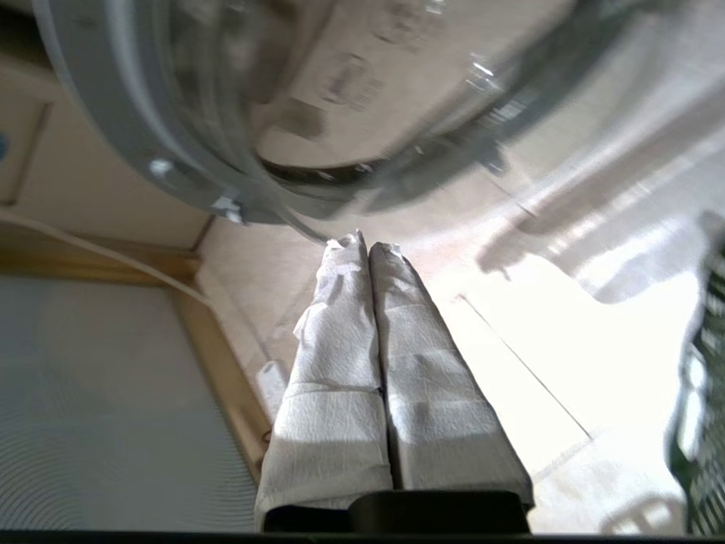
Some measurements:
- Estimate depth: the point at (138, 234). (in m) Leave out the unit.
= 1.299
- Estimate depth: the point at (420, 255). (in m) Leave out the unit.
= 1.083
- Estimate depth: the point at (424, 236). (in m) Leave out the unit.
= 1.073
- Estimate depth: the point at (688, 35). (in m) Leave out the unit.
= 0.807
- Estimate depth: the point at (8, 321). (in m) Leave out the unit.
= 0.942
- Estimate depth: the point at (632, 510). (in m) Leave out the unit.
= 0.784
